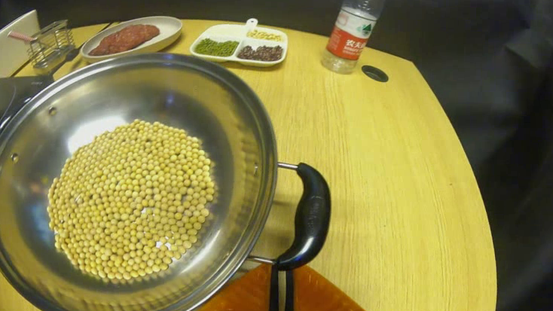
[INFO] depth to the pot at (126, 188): 18.4 centimeters
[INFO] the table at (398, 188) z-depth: 24.6 centimeters
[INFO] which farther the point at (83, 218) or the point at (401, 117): the point at (401, 117)
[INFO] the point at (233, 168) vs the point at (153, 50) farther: the point at (153, 50)
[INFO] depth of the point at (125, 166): 19.7 centimeters
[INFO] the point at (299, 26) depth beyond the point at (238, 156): 28.3 centimeters
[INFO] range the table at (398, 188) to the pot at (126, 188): 27.7 centimeters
